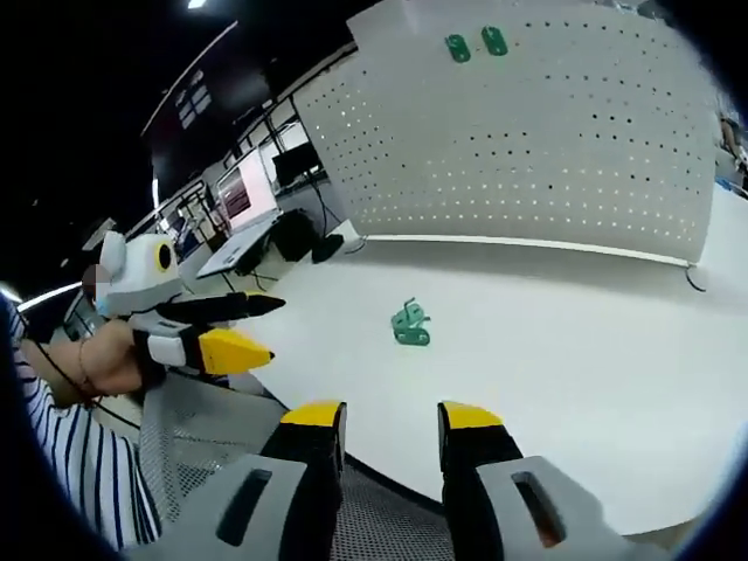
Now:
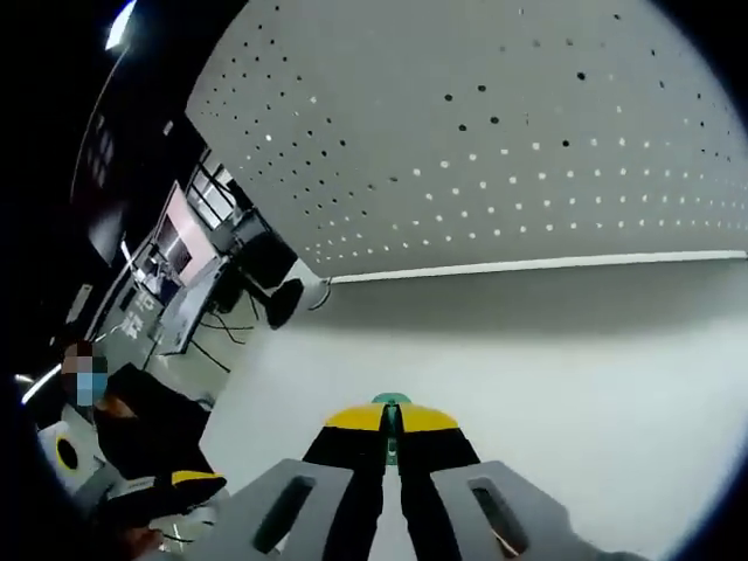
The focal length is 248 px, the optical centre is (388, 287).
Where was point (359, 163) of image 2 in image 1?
[406, 163]
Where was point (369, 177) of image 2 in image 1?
[410, 172]
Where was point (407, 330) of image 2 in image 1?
[413, 265]
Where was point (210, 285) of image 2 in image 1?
[267, 227]
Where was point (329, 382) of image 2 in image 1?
[355, 290]
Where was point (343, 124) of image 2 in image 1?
[401, 140]
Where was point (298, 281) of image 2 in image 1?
[341, 236]
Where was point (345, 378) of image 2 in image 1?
[368, 287]
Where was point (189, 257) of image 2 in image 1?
[248, 205]
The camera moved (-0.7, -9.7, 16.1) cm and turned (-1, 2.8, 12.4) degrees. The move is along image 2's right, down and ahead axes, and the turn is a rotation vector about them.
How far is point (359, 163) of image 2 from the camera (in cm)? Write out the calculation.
Same point in image 1: (406, 163)
Lens distortion: too large to triangulate
Estimated depth ~ 20.8 cm
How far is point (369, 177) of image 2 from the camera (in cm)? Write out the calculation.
Same point in image 1: (410, 172)
Lens distortion: too large to triangulate
Estimated depth ~ 21.7 cm
